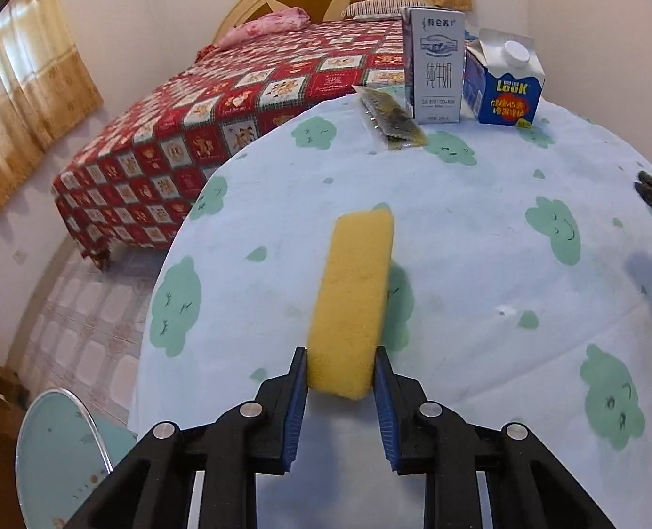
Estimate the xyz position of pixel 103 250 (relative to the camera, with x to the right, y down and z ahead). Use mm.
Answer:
(-1102, -92, 1130)

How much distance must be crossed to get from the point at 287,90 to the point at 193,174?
0.324 m

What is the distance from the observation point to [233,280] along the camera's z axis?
0.171 m

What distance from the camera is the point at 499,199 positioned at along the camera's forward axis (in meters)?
0.183

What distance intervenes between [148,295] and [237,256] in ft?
3.574

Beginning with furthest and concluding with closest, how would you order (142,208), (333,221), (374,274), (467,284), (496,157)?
(142,208)
(496,157)
(333,221)
(467,284)
(374,274)

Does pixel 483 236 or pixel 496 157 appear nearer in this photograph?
pixel 483 236

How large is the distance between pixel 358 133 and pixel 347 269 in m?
0.184

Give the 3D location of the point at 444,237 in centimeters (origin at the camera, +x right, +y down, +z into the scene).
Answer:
(7.3, -1.8, 17.0)

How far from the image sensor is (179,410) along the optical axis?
0.122 meters

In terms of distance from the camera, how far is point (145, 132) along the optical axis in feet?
1.845

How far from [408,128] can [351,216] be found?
163mm

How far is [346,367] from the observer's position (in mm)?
108

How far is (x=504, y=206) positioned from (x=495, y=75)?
0.160 m

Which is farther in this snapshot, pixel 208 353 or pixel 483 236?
pixel 483 236

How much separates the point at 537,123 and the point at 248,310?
36.4 centimetres

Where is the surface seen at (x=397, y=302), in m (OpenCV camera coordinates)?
(0.038, 0.020, 0.149)

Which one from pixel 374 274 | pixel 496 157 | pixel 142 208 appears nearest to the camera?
pixel 374 274

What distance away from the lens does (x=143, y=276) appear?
1108 millimetres

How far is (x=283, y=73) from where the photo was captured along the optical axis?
50.0 cm

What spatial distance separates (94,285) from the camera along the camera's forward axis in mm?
1165

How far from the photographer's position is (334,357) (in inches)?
4.38

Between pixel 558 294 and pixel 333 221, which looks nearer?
pixel 558 294
